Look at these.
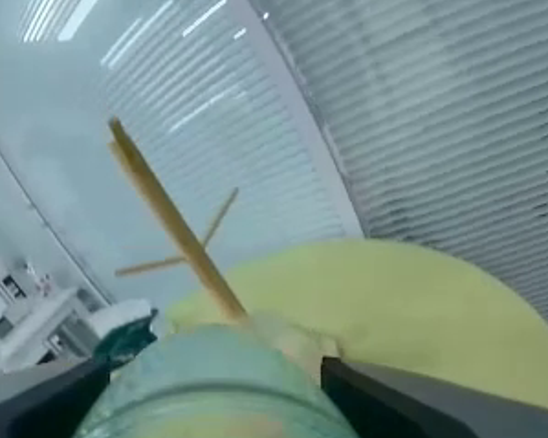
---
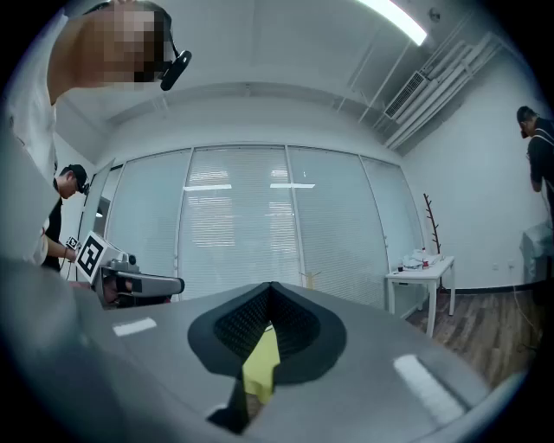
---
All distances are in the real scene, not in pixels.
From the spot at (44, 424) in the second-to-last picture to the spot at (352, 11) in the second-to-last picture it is 0.557 m.
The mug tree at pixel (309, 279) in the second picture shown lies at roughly 0.746 m from the camera.
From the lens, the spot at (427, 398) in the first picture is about 0.074 m away.
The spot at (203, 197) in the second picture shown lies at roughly 1.146 m from the camera.
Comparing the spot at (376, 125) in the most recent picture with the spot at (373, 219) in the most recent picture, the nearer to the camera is the spot at (373, 219) in the most recent picture.
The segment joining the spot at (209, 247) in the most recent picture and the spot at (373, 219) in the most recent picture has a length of 1.753 m.
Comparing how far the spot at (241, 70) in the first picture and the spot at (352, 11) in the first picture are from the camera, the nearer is the spot at (352, 11) in the first picture.
